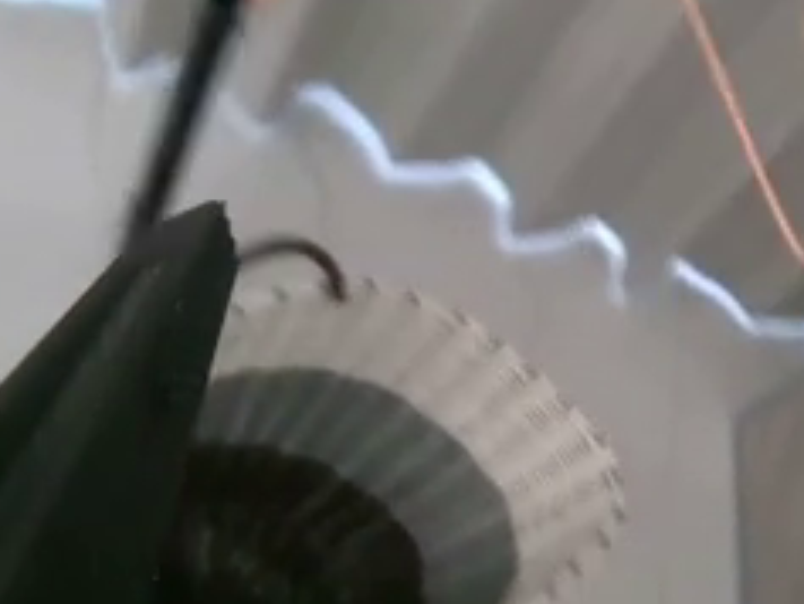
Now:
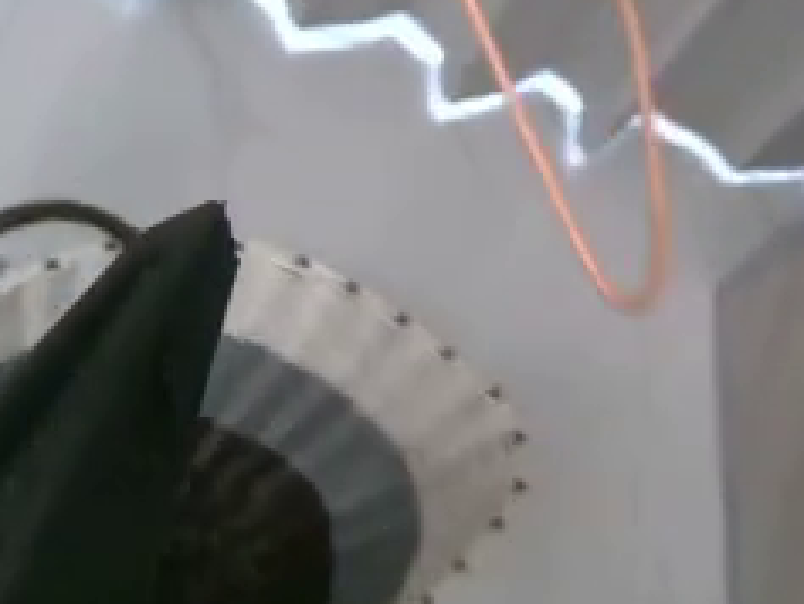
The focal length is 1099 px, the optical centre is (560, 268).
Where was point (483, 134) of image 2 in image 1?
[542, 270]
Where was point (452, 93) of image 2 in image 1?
[519, 230]
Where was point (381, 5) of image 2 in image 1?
[463, 150]
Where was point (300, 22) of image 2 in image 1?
[393, 158]
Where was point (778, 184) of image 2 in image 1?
[787, 339]
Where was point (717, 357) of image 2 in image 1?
[733, 481]
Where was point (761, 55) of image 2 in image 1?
[785, 217]
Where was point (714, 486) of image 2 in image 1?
[730, 594]
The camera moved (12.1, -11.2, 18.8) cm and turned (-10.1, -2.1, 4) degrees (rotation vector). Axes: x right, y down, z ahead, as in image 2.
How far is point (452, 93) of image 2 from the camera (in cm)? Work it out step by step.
In image 1: (519, 230)
Lens distortion: small
With the camera's turn undone = (519, 230) rotated by (10.1, 2.1, -4) degrees = (549, 35)
Shift in x = 549 - 452 = 97 px
Pixels from centre = 549 - 560 = -11 px
Depth = (focal length * move right - pixels from centre * move ahead) / shift = (1099 * 12.1 - (-11) * 18.8) / 97 = (13297.9 - (-206.8)) / 97 = 13504.7 / 97 = 139.2 cm
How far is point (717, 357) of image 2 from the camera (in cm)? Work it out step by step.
In image 1: (733, 481)
Lens distortion: small
With the camera's turn undone = (733, 481) rotated by (10.1, 2.1, -4) degrees = (779, 272)
Shift in y = 272 - 357 = -85 px
Pixels from centre = 272 - 268 = 4 px
Depth = (focal length * move down - pixels from centre * move ahead) / shift = (1099 * (-11.2) - 4 * 18.8) / (-85) = (-12308.8 - 75.2) / (-85) = -12384 / (-85) = 145.7 cm
